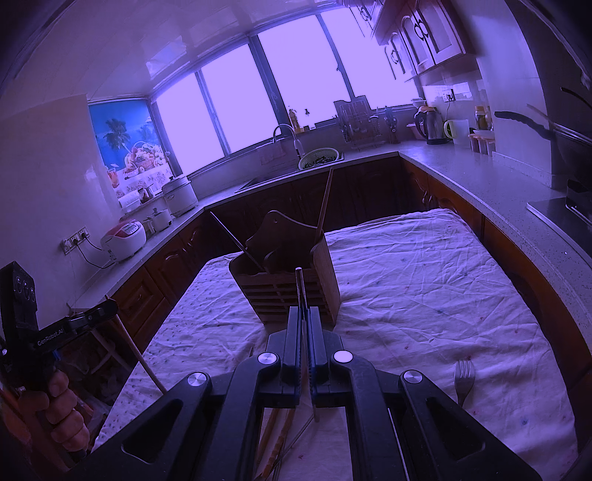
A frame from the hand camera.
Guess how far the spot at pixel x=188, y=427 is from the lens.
0.04 m
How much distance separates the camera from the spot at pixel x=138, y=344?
0.88 m
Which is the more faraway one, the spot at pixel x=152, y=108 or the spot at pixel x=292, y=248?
The spot at pixel x=152, y=108
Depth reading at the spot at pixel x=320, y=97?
1.68 m
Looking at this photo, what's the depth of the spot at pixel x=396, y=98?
1.54 m
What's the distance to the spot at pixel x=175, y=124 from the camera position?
1.96 m
